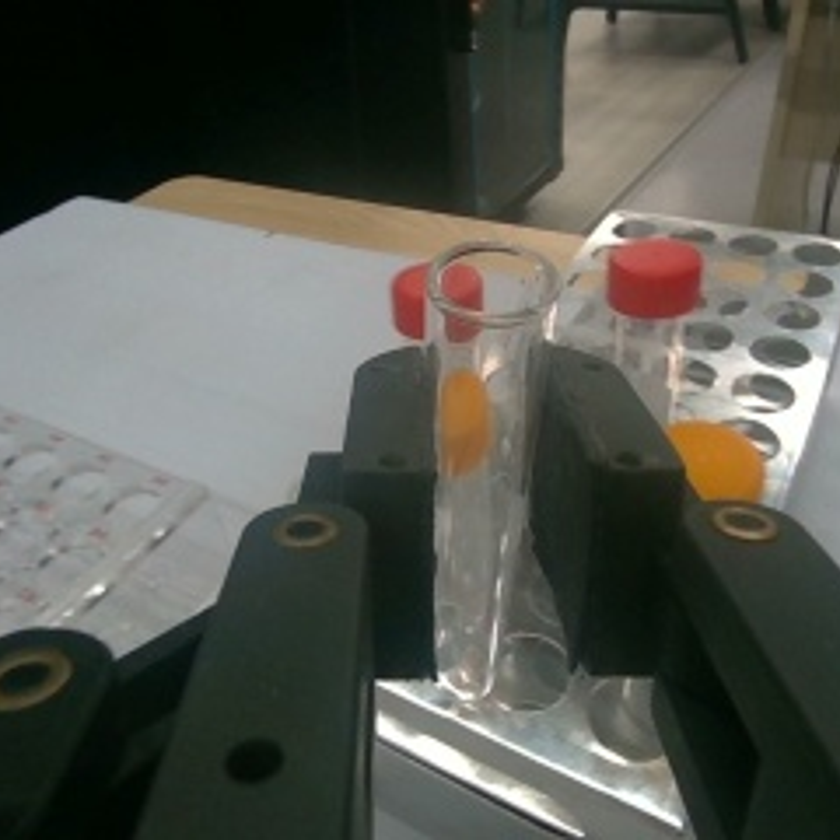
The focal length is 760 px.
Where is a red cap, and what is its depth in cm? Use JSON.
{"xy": [652, 264], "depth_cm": 17.0}
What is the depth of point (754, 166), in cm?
226.2
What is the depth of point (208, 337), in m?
0.426
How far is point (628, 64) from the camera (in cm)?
319.6
